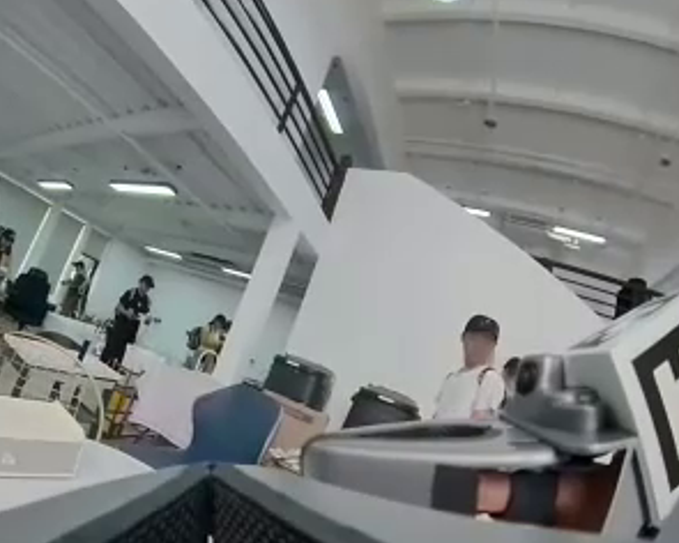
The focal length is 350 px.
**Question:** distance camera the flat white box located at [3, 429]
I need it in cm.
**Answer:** 29.6 cm

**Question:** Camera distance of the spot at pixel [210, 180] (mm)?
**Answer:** 3742 mm

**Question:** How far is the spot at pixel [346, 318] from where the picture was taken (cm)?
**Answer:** 398.7 cm

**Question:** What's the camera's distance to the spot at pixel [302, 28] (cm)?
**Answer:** 340.2 cm

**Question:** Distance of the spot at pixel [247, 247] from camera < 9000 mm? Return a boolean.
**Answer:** true

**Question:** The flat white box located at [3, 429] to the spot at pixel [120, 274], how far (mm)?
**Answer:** 5683 mm

